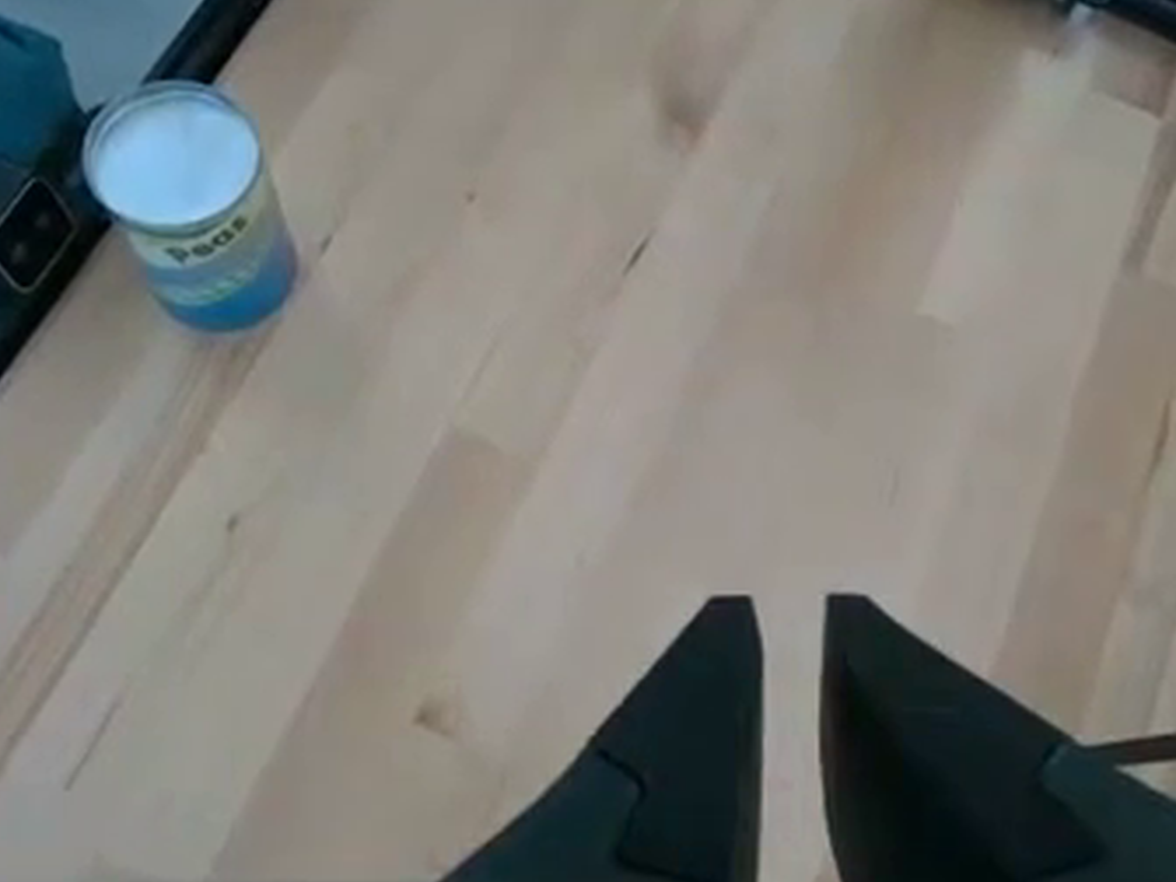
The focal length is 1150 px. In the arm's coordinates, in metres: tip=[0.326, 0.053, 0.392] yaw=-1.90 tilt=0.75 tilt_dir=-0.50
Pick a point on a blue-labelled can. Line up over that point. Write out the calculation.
Blue-labelled can: pixel (176, 166)
Spot straight below the gripper: (561, 859)
Offset right in the image ~ -0.171 m
Offset up in the image ~ 0.259 m
Image right, in the arm's axes = (cos(yaw), sin(yaw)) = (cos(-1.90), sin(-1.90)) = (-0.323, -0.946)
Image up, in the arm's axes = (-sin(yaw), cos(yaw)) = (0.946, -0.323)
Move = offset right * image right + offset up * image up = -0.171 * (-0.323, -0.946) + 0.259 * (0.946, -0.323) = (0.300, 0.078) m
New position = tip + move = (0.326, 0.053) + (0.300, 0.078) = (0.626, 0.131) m
Distance to move = sqrt(0.300**2 + 0.078**2) = 0.310 m
Already lined up (within 0.02 m)? 0.310 >= 0.02, so no
